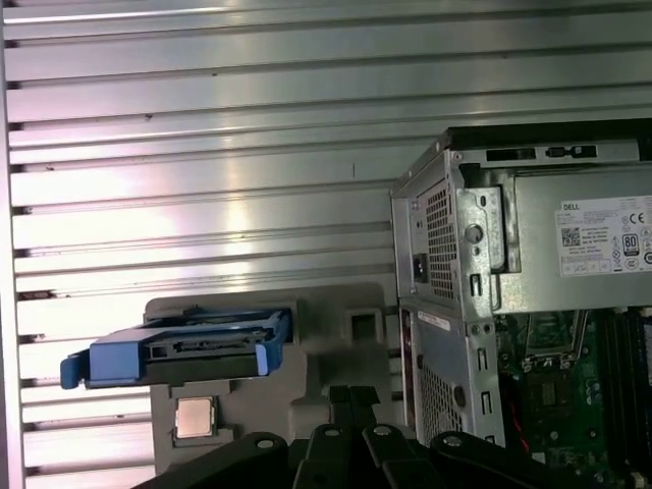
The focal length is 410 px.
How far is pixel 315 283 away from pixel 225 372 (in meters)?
0.170

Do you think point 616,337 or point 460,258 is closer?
point 460,258

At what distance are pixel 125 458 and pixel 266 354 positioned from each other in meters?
0.261

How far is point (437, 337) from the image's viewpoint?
0.835 ft

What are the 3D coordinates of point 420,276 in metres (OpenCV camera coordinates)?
(0.081, 0.023, 0.337)

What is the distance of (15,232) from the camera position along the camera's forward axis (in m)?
0.374

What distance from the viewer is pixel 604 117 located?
0.394 m

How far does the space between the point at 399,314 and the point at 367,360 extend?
5.2cm

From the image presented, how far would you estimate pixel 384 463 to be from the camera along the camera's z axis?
0.097 m

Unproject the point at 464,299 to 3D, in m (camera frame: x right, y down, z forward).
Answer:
(0.072, 0.026, 0.207)

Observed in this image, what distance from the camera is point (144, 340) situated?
22.1 centimetres

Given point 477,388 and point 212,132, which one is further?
point 212,132

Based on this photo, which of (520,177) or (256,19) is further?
(256,19)

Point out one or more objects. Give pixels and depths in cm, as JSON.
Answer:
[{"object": "disk", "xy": [178, 351], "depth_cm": 22.0}]

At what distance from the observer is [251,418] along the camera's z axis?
1.191ft

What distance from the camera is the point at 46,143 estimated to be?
0.381m

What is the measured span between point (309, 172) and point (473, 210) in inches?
8.03

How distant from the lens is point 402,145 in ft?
1.271
